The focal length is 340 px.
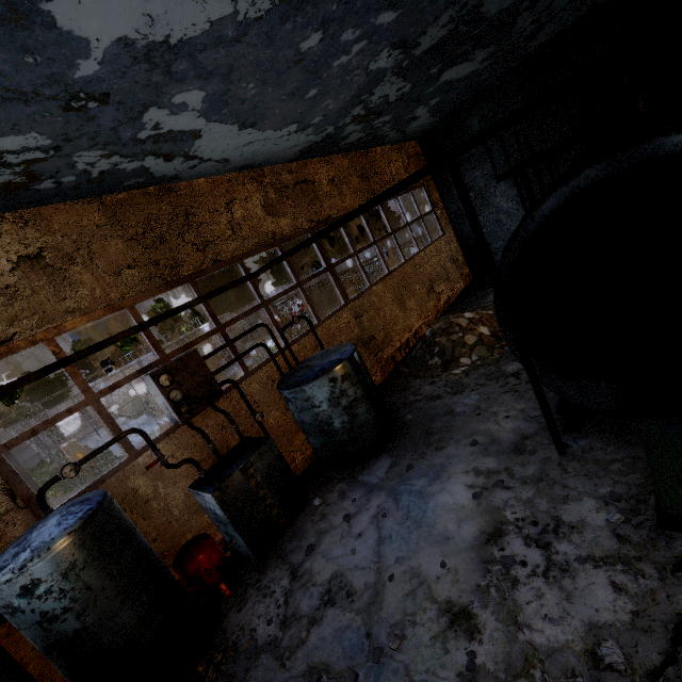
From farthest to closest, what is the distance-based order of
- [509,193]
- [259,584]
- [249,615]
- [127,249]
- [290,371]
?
1. [509,193]
2. [290,371]
3. [127,249]
4. [259,584]
5. [249,615]

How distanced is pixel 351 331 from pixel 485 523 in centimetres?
634

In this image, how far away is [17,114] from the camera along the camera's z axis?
363cm

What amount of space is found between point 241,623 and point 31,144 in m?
7.01

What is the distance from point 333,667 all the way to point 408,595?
1155mm

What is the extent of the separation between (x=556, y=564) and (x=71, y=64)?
24.0 ft

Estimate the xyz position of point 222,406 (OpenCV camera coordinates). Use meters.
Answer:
(-2.44, 1.35, 7.01)

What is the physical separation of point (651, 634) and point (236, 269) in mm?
40450

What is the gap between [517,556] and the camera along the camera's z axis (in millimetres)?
4074

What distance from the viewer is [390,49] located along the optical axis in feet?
20.6

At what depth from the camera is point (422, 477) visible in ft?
19.7

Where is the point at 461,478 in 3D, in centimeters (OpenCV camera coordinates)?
(198, 225, 557)

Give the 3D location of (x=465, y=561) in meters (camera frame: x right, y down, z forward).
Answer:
(1.57, 2.79, 4.32)

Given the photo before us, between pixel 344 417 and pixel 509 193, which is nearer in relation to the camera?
pixel 344 417

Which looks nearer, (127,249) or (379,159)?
(127,249)

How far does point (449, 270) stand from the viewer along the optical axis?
50.4ft

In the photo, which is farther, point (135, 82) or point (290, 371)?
point (290, 371)

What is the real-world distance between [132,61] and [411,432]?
7.34m

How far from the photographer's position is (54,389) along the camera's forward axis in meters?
31.9

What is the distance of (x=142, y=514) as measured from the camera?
573cm

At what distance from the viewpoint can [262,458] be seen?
20.8 feet

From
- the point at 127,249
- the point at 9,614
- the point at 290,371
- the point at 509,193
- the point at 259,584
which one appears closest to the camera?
the point at 9,614

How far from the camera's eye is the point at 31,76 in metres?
3.30
